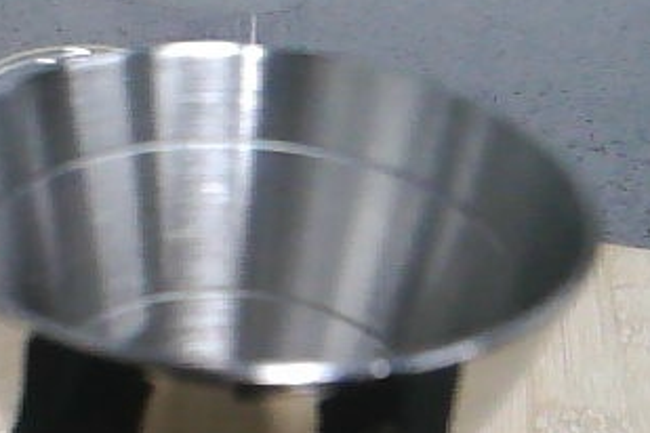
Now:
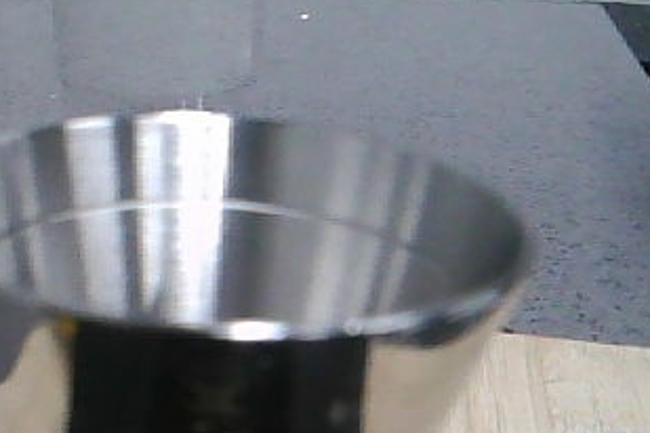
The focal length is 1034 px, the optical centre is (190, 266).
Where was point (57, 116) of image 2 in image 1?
[113, 11]
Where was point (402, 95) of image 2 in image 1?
[471, 8]
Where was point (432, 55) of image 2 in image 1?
out of view
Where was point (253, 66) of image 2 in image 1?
out of view
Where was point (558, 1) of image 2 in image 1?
out of view
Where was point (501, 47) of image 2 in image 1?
out of view
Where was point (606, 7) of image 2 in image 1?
out of view
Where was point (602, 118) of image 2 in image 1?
out of view
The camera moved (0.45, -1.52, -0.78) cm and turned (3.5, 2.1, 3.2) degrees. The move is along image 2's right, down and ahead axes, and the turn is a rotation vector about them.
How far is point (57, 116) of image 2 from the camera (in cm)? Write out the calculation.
Match in image 1: (113, 11)
Lens distortion: small
With the camera's turn undone = (113, 11) rotated by (-3.5, -2.1, -3.2) degrees = (64, 82)
Disparity in y = 82 - 116 = -34 px
Pixels from centre = 82 - 266 = -184 px
Depth = (focal length * move down - pixels from centre * move ahead) / disparity = (1034 * (-1.52) - (-184) * (-0.78)) / (-34) = (-1571.68 - 143.52) / (-34) = -1715.2 / (-34) = 50.4 cm
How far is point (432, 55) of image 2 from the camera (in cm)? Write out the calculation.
Match in image 1: out of view, so can't triangulate
Estimated depth ~ 59.7 cm
